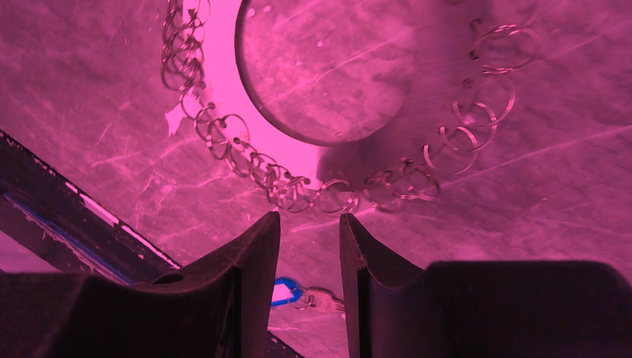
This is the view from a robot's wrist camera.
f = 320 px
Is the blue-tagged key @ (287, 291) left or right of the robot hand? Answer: left
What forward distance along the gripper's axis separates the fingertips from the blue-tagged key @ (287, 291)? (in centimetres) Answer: 0.5
